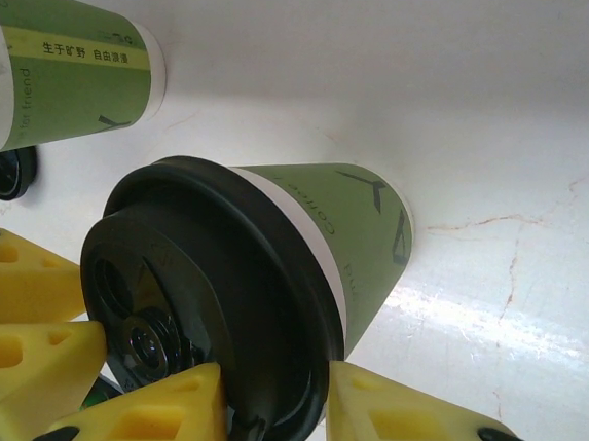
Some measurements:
**Question:** How far is the loose black lid seen at (x=2, y=173) displaced sideways from the gripper fingers? No need to be exact.
**Answer:** Left: 259 millimetres

**Question:** How far forward along the gripper's pointing direction does the lidless green cup seen at (x=59, y=54) sit relative to the gripper's fingertips? No need to be exact.
**Answer:** About 134 millimetres

**Question:** please estimate depth for the takeout coffee seen at (x=358, y=250)
No need to be exact.
**Answer:** About 122 millimetres

**Question:** how far ahead along the gripper direction is the loose black lid seen at (x=2, y=173)
No need to be exact.
**Answer:** About 294 millimetres

